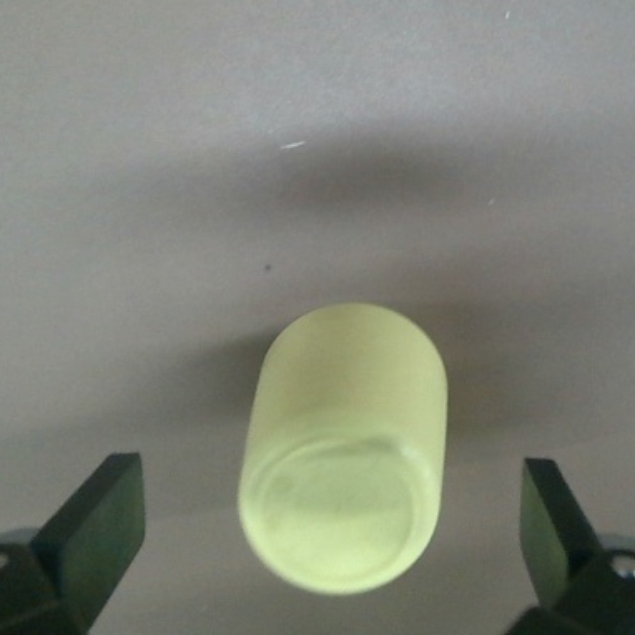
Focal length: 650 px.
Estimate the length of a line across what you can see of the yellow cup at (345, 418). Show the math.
True span ≈ 10.1 cm
Opposite edges: (329, 595), (357, 303)
Apparent span = √((357 - 329)² + (595 - 303)²) = 293 px
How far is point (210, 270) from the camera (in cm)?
25.0
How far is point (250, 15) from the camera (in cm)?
23.6
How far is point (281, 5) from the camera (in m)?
0.235
